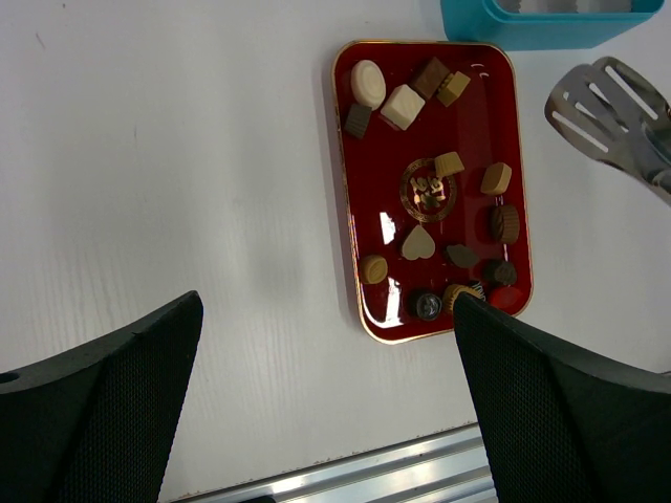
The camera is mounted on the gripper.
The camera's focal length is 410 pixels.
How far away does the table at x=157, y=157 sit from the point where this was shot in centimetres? 29.1
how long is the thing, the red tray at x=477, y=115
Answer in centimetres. 23.7
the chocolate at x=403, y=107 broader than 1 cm yes
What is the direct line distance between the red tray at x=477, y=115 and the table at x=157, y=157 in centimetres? 26.7
